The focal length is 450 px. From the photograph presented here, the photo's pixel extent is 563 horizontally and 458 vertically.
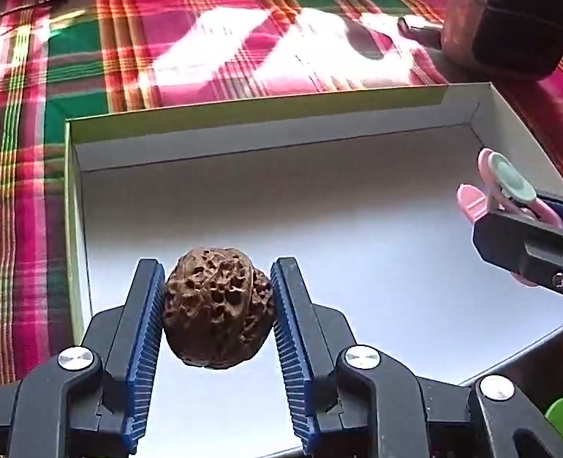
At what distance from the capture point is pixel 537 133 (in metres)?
0.293

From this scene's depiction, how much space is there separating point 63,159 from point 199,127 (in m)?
0.071

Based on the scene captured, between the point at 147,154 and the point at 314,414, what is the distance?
0.161 m

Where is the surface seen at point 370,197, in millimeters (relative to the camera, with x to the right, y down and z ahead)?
(45, -15, 226)

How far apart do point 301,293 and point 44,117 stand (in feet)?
0.613

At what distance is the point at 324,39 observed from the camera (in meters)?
0.301

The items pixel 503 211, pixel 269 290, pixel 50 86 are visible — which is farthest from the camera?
pixel 50 86

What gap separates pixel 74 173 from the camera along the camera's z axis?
0.175 metres

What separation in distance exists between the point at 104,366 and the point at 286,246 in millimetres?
129

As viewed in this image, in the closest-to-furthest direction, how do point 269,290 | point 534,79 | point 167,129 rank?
point 269,290 < point 167,129 < point 534,79

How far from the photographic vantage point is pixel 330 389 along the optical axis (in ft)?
0.267

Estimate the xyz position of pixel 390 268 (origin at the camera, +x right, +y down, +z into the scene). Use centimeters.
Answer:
(5.1, 1.9, 20.6)

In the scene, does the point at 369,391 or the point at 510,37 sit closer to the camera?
the point at 369,391

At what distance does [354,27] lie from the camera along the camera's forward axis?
1.039 feet

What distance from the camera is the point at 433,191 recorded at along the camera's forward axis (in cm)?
23.6

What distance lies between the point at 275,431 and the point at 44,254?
120mm

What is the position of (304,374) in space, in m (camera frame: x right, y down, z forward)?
(0.005, 0.027, 0.082)

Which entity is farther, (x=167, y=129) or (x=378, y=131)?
(x=378, y=131)

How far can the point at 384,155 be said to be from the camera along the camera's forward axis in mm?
243

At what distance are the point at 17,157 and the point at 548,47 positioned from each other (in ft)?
1.219

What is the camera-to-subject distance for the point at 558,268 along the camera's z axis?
115 millimetres

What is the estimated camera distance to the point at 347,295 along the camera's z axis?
194 millimetres
